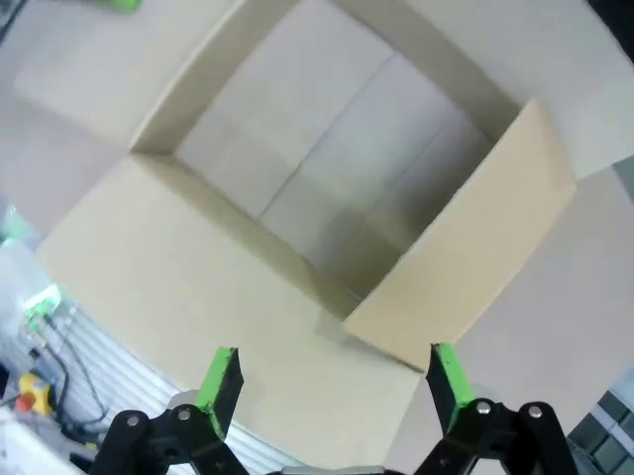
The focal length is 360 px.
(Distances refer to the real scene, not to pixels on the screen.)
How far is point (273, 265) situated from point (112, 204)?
0.15 m

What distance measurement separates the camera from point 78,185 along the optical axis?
0.38 meters

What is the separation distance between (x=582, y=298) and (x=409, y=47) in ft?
1.38

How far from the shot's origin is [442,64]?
12.46 inches

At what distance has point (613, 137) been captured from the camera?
0.22 metres

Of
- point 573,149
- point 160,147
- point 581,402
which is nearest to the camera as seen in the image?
point 573,149

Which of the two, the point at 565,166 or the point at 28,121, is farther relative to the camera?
the point at 28,121

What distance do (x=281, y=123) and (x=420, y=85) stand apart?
0.16 m

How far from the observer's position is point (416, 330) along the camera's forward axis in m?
0.28

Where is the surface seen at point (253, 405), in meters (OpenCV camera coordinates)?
(-0.047, 0.116, 0.241)

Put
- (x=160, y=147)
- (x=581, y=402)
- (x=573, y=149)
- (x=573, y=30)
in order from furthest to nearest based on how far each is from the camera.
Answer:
(x=581, y=402), (x=160, y=147), (x=573, y=149), (x=573, y=30)

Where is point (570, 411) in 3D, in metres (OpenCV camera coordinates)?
(0.440, 0.288, 0.464)

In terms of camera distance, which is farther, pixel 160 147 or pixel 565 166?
pixel 160 147

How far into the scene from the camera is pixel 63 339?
1.869 feet

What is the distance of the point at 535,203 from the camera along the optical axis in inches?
10.41

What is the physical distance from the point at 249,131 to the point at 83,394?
650mm

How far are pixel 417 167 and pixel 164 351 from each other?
0.31m

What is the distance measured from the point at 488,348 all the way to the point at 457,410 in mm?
393

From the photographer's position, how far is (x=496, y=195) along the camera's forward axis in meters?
0.26

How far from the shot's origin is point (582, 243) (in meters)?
0.40

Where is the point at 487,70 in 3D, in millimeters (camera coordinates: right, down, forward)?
(153, -158, 269)

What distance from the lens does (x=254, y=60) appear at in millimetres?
356

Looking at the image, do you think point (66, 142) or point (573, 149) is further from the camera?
point (66, 142)
